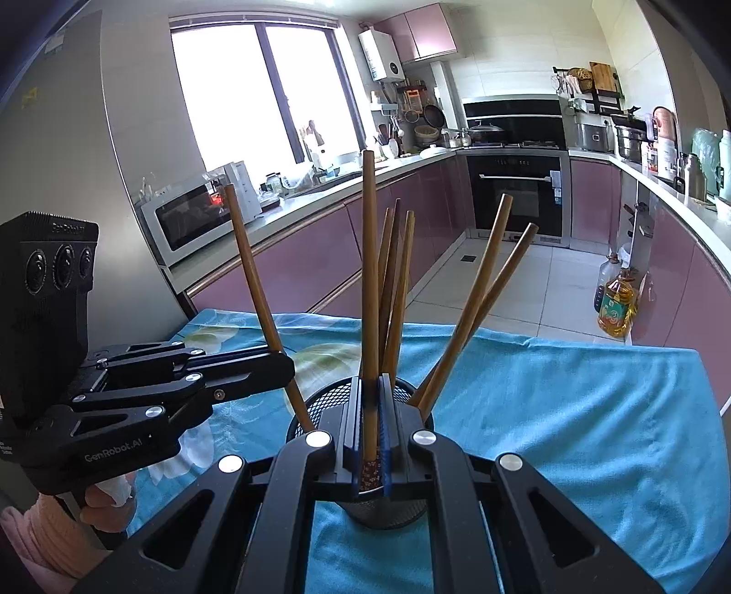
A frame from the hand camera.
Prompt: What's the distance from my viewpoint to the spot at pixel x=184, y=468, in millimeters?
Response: 248 millimeters.

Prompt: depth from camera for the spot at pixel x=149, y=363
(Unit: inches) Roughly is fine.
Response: 5 inches.

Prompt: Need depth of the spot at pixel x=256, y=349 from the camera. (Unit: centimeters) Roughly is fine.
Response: 13 centimeters.

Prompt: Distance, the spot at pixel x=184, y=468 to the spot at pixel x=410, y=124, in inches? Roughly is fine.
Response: 110 inches.

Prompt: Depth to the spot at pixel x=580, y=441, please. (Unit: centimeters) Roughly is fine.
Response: 17 centimeters.

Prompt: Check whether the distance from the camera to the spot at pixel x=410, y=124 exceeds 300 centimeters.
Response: No.

